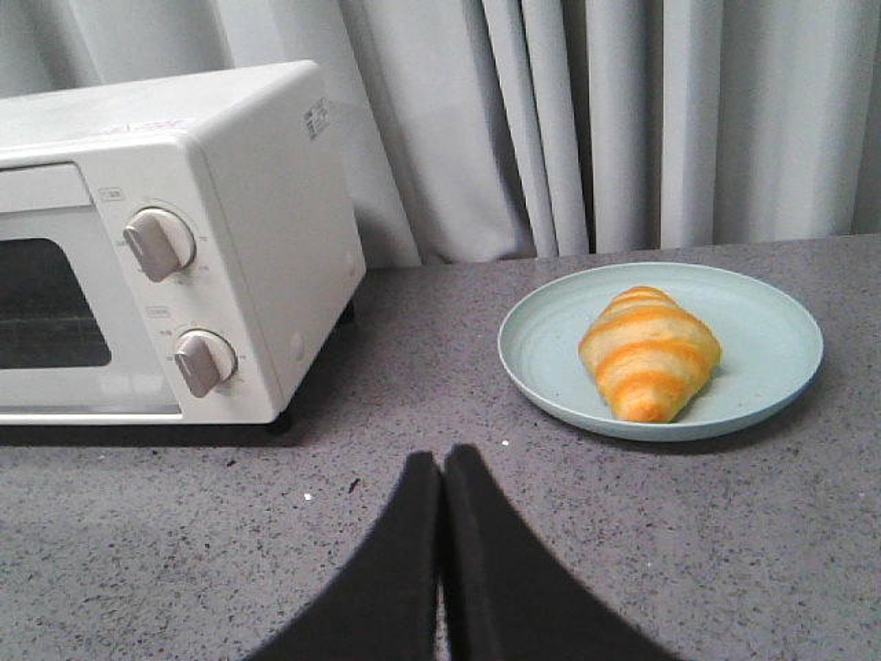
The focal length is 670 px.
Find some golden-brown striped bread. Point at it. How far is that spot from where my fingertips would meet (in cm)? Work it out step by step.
Where the fingertips would meet: pixel (449, 499), depth ≈ 11.7 cm
Golden-brown striped bread: pixel (650, 354), depth ≈ 39.6 cm
Ahead = object depth − fingertip depth = 39.6 − 11.7 = 27.9 cm
Right of the fingertips ≈ 11.9 cm
Down from the fingertips ≈ -0.9 cm
Total distance = √(ahead² + right² + down²) = √(27.9² + 11.9² + (-0.9)²) = 30.3 cm
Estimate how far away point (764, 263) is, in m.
0.562
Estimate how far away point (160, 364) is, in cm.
41.7
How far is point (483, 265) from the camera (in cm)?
63.7
